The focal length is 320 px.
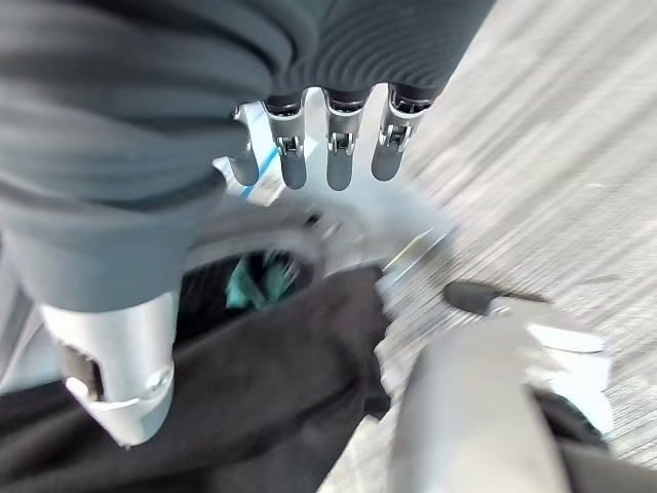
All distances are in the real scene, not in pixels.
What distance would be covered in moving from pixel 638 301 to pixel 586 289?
0.067 meters

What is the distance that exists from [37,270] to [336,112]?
0.381ft

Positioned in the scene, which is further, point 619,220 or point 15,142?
point 619,220

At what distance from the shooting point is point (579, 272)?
0.552 meters

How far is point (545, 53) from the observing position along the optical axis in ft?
1.980

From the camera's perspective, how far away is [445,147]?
69.7 centimetres

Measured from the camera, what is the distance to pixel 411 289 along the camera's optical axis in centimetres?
71.5

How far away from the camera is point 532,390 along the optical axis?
173 millimetres

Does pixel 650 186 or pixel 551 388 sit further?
pixel 650 186

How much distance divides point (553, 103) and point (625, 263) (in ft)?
1.014

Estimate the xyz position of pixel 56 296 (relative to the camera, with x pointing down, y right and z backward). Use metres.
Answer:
(0.007, -0.051, -0.065)

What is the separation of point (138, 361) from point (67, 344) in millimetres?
16

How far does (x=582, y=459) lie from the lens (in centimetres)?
12.9

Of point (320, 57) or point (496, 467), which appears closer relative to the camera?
point (320, 57)

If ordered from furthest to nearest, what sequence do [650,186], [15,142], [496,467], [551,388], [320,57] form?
[650,186], [551,388], [496,467], [320,57], [15,142]

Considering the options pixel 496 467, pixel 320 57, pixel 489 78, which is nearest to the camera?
pixel 320 57

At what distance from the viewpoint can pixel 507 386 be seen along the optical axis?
0.172 meters

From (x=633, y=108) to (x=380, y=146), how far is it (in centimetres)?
65.0

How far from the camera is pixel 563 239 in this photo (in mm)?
569

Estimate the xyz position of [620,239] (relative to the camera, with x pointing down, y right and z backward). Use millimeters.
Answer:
(-36, 502, -525)

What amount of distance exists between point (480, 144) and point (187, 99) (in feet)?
2.412

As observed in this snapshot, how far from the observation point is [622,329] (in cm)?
51.5

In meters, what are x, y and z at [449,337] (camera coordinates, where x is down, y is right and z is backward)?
(0.051, 0.092, -0.218)
